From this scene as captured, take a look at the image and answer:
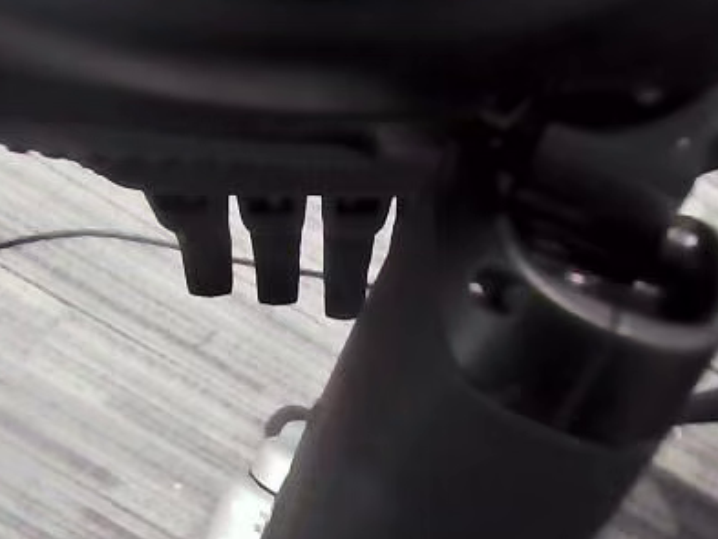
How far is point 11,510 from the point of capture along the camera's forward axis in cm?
57.2

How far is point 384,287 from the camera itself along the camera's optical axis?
0.086 metres

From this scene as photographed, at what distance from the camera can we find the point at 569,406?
6.1 cm

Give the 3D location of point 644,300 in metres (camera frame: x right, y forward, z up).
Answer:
(0.030, 0.059, -0.003)

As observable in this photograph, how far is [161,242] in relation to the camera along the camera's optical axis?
656mm

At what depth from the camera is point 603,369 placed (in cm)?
5.8

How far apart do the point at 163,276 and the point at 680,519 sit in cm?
68.2

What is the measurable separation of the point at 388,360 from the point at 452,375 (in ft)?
0.046

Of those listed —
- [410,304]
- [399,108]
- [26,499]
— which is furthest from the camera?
[26,499]

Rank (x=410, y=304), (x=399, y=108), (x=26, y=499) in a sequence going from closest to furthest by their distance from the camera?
(x=399, y=108), (x=410, y=304), (x=26, y=499)

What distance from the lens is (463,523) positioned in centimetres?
8.7

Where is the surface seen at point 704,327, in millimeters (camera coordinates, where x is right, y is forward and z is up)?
(36, 58, -6)

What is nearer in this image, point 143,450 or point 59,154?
point 59,154

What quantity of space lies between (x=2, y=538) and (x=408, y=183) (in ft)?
2.253

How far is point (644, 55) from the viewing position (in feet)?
0.158

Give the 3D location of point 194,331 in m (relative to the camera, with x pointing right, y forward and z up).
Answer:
(-0.193, 0.644, -0.074)

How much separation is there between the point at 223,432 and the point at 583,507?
590 mm

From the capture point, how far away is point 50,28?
4.5 cm

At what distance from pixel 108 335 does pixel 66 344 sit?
46 millimetres

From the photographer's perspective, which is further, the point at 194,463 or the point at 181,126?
the point at 194,463

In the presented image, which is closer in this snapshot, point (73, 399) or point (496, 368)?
point (496, 368)

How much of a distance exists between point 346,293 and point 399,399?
78 mm

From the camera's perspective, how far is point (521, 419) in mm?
74
